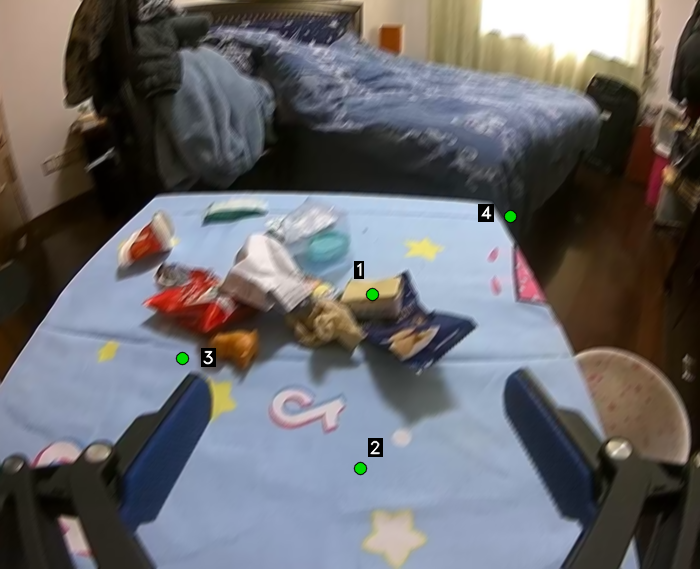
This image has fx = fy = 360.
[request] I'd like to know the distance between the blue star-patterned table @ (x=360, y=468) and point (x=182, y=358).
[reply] About 7.0in.
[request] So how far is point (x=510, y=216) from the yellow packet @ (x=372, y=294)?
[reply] Around 22.3in.
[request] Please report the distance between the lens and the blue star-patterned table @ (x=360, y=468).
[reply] Its depth is about 8.6in.
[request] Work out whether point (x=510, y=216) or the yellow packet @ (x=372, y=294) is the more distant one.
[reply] Point (x=510, y=216), I'd say.
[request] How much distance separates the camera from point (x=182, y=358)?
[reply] It's roughly 11.3in from the lens.
